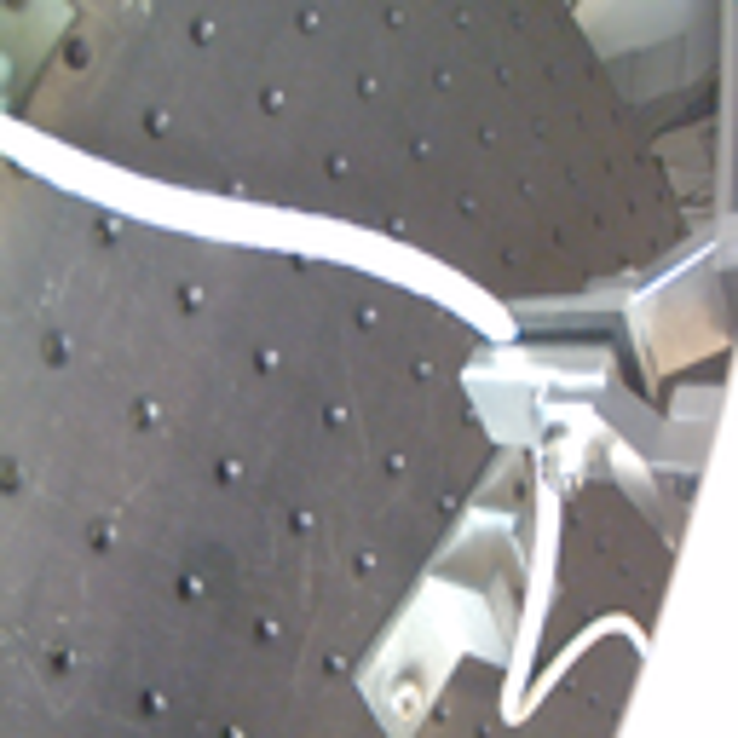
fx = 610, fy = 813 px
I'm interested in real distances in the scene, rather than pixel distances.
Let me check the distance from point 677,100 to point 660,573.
558 mm
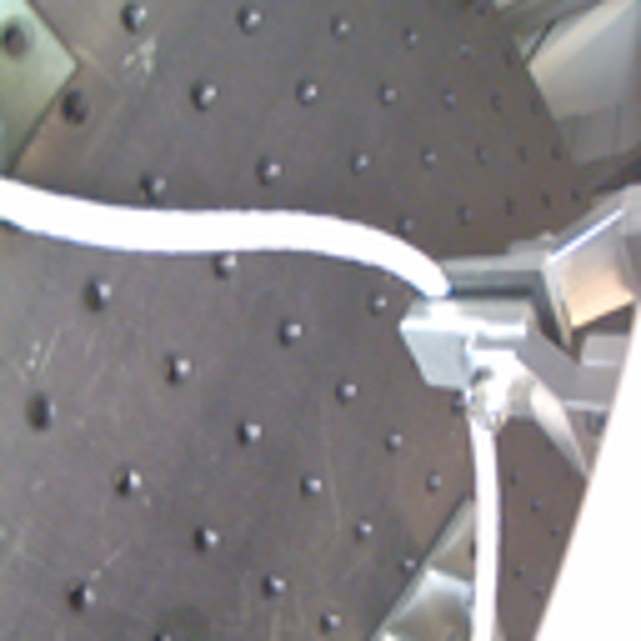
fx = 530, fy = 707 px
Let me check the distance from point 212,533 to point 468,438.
103 mm
